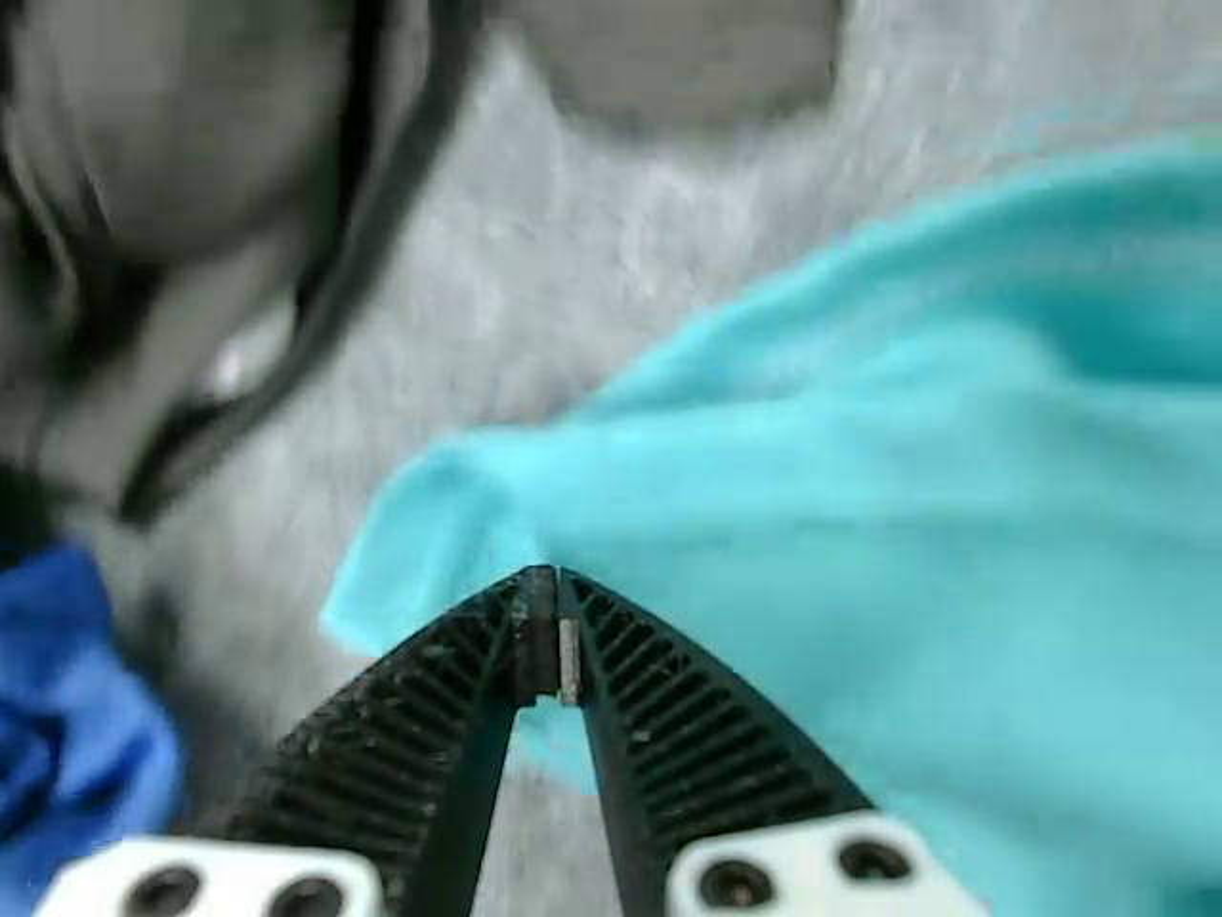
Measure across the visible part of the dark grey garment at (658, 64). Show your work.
Physical size ≈ 4.2 cm
Endpoints: (541, 64), (833, 64)
Apparent size = 833 - 541 = 292 px
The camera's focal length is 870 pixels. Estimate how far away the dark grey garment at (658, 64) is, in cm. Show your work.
Distance = focal length × physical size / apparent size = 870 × 4.2 / 292 = 12.5 cm
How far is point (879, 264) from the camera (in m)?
0.123
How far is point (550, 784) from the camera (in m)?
0.144
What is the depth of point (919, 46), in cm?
12.4
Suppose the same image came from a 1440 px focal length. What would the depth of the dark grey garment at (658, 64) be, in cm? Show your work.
Distance = focal length × physical size / apparent size = 1440 × 4.2 / 292 = 20.7 cm
